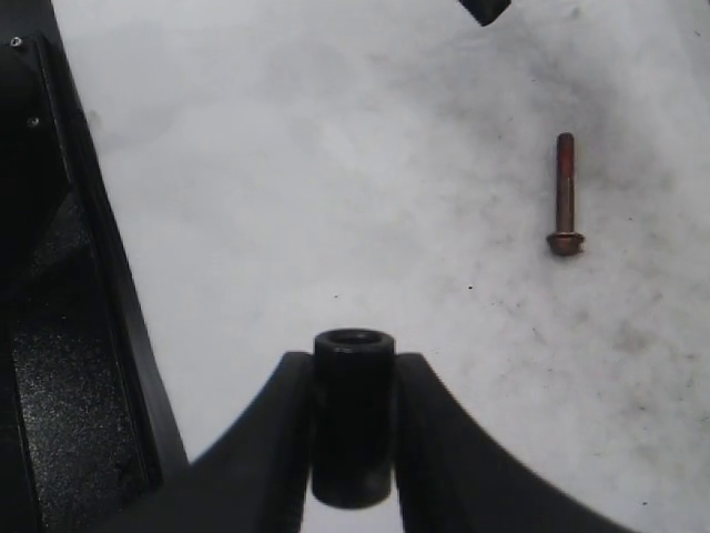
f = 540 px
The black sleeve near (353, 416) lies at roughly 10.5 cm from the camera.
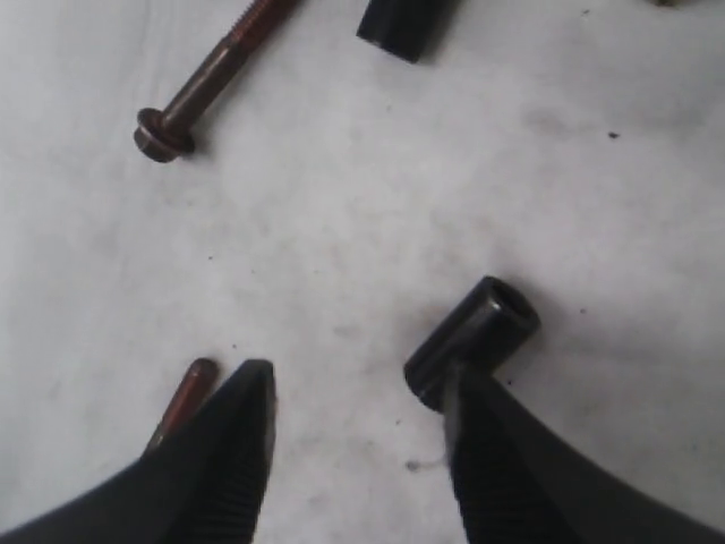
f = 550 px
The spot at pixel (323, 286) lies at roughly 17.5 cm from the camera.
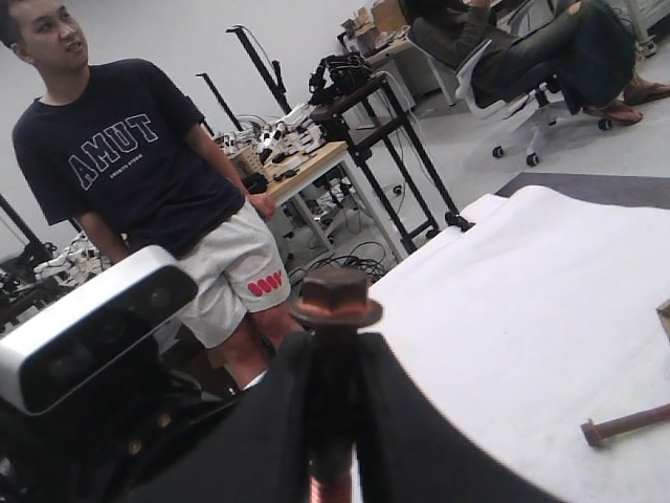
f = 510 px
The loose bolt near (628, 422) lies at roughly 36.5 cm from the camera.
